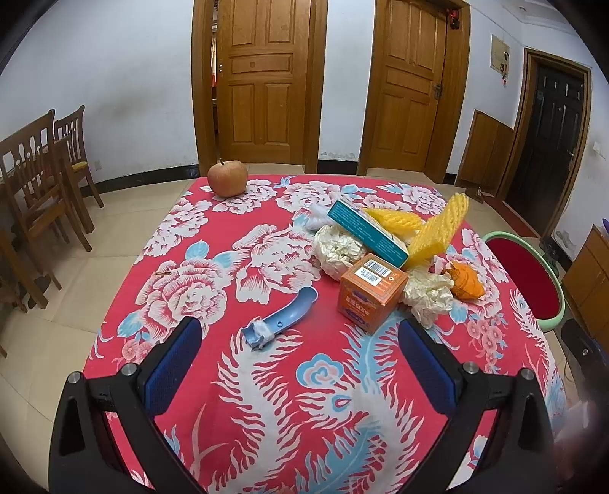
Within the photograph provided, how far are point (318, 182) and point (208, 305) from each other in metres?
0.327

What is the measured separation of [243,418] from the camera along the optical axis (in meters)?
0.136

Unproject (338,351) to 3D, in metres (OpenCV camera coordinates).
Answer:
(0.032, 0.086, 0.187)

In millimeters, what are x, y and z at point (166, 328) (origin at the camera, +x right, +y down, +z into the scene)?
(-130, 74, 189)

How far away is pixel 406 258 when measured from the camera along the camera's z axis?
211 mm

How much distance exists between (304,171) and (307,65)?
0.930m

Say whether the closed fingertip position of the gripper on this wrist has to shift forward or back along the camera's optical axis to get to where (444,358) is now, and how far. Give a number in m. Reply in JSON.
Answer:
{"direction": "back", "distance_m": 0.060}

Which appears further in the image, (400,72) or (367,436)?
(400,72)

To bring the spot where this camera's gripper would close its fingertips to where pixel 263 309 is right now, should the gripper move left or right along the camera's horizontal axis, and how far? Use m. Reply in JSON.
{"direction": "left", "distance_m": 0.036}

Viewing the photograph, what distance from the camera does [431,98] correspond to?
65.57 inches

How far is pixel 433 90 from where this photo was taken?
1.602 metres

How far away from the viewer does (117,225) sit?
1.253 m

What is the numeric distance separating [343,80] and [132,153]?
1833 millimetres

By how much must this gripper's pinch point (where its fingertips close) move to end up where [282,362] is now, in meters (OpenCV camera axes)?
(-0.016, 0.057, 0.047)

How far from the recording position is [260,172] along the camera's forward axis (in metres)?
1.860

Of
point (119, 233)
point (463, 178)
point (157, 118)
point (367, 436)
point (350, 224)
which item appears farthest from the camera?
point (463, 178)

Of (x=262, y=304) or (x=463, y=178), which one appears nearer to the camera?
(x=262, y=304)

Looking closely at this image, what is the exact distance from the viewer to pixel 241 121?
5.881 ft

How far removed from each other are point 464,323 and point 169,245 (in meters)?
0.379

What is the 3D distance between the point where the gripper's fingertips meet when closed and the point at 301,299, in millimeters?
80

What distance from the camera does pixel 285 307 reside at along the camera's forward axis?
0.683 ft

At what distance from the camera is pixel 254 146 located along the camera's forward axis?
1.940 m

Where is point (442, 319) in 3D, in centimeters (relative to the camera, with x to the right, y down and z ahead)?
(15.2, 7.3, 21.1)

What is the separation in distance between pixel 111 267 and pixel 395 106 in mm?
2485

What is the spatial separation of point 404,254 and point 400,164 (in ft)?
7.556

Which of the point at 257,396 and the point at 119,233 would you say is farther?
the point at 119,233

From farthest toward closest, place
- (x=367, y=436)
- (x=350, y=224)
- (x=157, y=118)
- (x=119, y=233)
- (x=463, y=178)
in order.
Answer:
(x=463, y=178), (x=157, y=118), (x=119, y=233), (x=350, y=224), (x=367, y=436)
